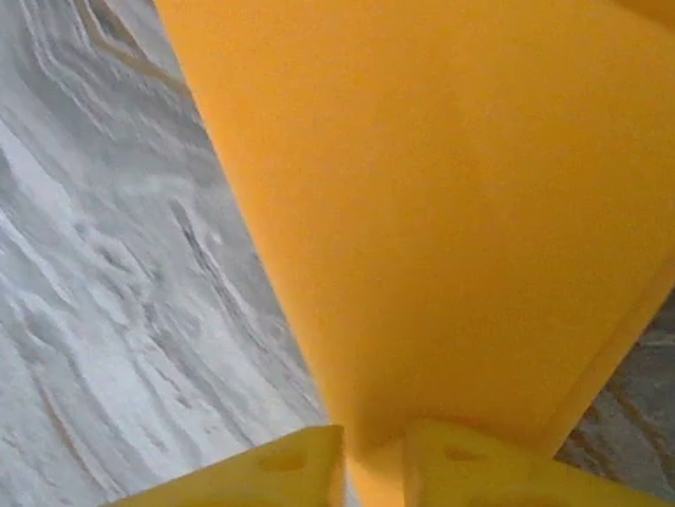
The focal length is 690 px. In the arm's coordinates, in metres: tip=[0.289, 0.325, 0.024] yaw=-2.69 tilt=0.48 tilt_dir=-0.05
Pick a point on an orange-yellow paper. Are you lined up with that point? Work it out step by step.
Orange-yellow paper: at (497, 25)
Spot straight below the gripper: (378, 453)
Gap right in the image ≈ 0.016 m
Gap up in the image ≈ 0.057 m
Image right, in the arm's axes = (cos(yaw), sin(yaw)) = (cos(-2.69), sin(-2.69)) = (-0.900, -0.436)
Image up, in the arm's axes = (-sin(yaw), cos(yaw)) = (0.436, -0.900)
Move = gap right * image right + gap up * image up = 0.016 * (-0.900, -0.436) + 0.057 * (0.436, -0.900) = (0.010, -0.058) m
Target = tip + move = (0.289, 0.325) + (0.010, -0.058) = (0.299, 0.267) m
Distance to move = sqrt(0.010^2 + (-0.058)^2) = 0.059 m
Lined up (within 0.02 m)? 0.059 >= 0.02, so no
